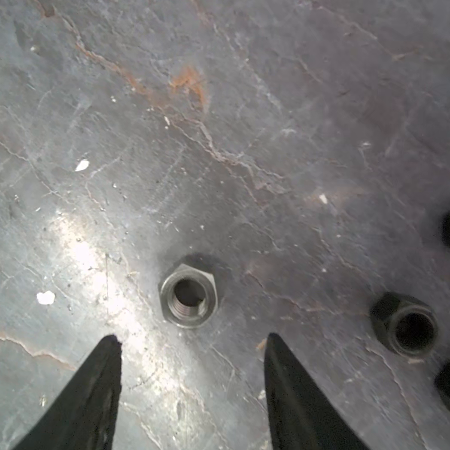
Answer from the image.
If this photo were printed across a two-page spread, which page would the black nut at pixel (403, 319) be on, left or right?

Right.

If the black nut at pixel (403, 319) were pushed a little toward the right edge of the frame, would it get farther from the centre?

Yes.

